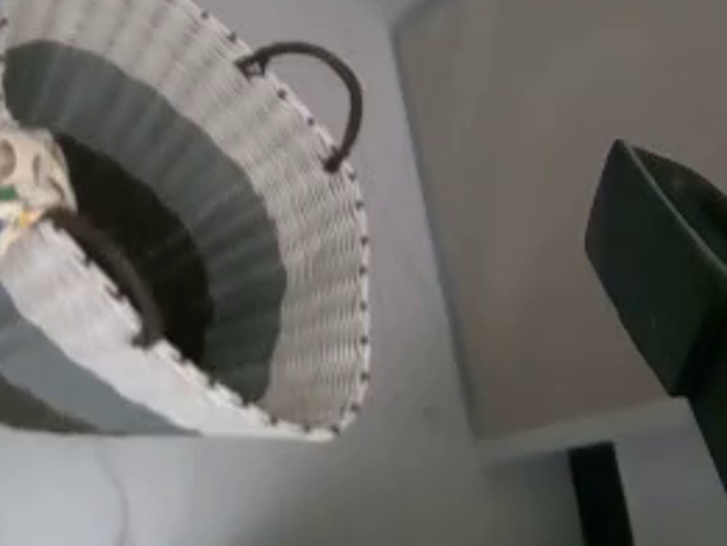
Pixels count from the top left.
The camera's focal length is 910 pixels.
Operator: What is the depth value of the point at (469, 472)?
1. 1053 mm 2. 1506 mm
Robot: 2. 1506 mm
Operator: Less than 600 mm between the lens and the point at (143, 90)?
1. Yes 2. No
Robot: 2. No
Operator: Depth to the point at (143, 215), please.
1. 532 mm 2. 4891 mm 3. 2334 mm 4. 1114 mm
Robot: 4. 1114 mm
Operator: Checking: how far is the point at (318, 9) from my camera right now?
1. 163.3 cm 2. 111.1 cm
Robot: 1. 163.3 cm
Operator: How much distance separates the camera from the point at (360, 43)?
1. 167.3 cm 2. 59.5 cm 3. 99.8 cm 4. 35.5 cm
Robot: 1. 167.3 cm
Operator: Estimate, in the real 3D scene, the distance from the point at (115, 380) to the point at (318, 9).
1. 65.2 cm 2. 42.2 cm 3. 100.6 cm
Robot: 3. 100.6 cm
